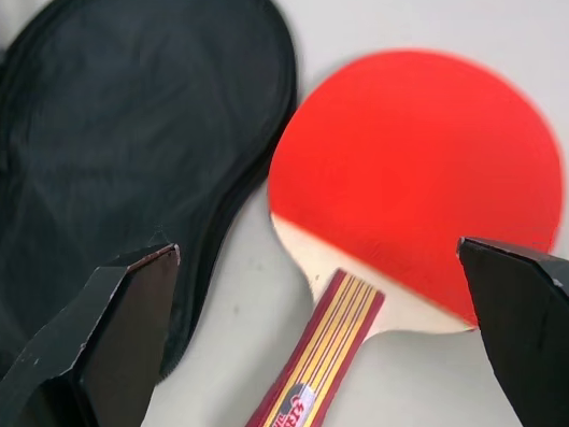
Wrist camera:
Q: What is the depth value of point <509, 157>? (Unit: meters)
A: 0.241 m.
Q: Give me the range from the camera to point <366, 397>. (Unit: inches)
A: 8.3 in.
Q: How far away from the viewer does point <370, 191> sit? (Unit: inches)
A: 9.3 in.
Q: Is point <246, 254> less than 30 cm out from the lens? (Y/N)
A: Y.
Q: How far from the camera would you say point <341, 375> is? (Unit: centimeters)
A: 20.2 cm.
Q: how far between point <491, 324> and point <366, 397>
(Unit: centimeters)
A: 13.7 cm.
